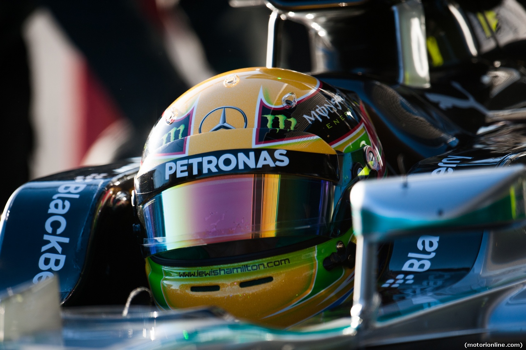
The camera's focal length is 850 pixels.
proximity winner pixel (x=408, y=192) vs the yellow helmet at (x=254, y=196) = Pixel (x=408, y=192)
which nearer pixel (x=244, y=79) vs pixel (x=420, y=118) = Pixel (x=244, y=79)
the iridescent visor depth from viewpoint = 88.9 cm
